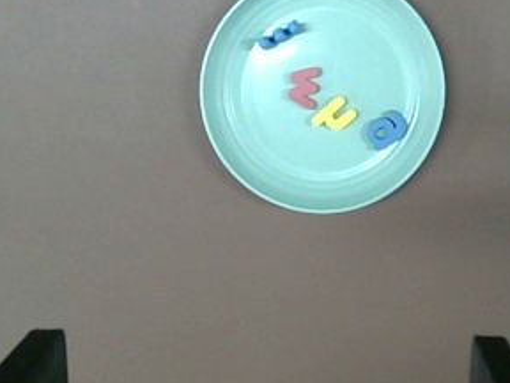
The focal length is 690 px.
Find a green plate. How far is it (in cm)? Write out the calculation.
Pixel: (369, 41)
Edge pixels: (200, 90), (443, 90)
Apparent size = 443 - 200 = 243 px
True size ≈ 19.8 cm
Distance = focal length · true size / apparent size = 690 · 19.8 / 243 = 56.2 cm
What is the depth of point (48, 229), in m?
0.605
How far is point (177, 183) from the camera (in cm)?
59.7
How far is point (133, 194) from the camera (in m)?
0.599
